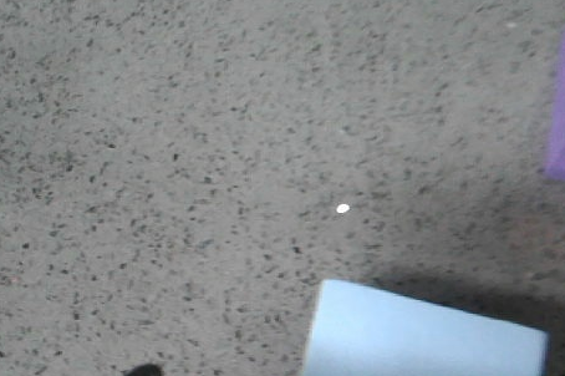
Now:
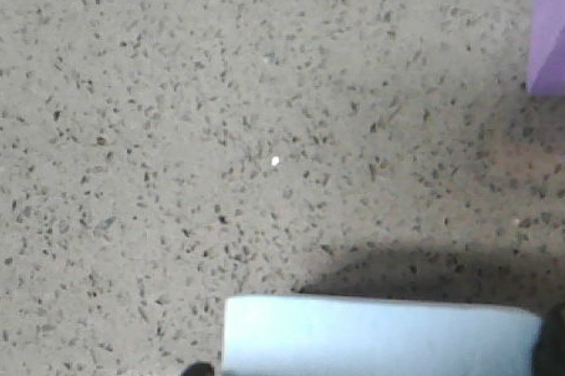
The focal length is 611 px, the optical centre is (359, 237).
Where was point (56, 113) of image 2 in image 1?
[175, 156]
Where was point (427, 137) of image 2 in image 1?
[463, 202]
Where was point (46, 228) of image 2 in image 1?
[156, 243]
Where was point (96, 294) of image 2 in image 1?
[190, 299]
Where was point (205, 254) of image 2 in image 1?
[281, 276]
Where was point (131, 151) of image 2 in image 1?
[230, 190]
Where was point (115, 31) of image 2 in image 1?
[228, 99]
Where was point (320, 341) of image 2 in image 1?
[386, 332]
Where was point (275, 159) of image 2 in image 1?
[343, 208]
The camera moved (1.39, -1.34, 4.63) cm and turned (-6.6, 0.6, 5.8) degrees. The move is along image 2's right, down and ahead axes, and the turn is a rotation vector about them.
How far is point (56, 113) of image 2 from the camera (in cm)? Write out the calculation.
Match in image 1: (175, 156)
Lens distortion: small
With the camera's turn undone = (175, 156) rotated by (6.6, -0.6, -5.8) degrees = (153, 103)
Shift in x = 153 − 56 = 97 px
Pixels from centre = 153 − 359 = -206 px
Depth = (focal length × move right − pixels from centre × move ahead) / shift = (611 × 1.39 − (-206) × 4.63) / 97 = (849.29 − (-953.78)) / 97 = 1803.07 / 97 = 18.6 cm
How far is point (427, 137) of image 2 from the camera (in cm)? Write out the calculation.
Match in image 1: (463, 202)
Lens distortion: small
With the camera's turn undone = (463, 202) rotated by (6.6, -0.6, -5.8) degrees = (450, 121)
Shift in x = 450 − 427 = 23 px
Pixels from centre = 450 − 359 = 91 px
Depth = (focal length × move right − pixels from centre × move ahead) / shift = (611 × 1.39 − 91 × 4.63) / 23 = (849.29 − 421.33) / 23 = 427.96 / 23 = 18.6 cm
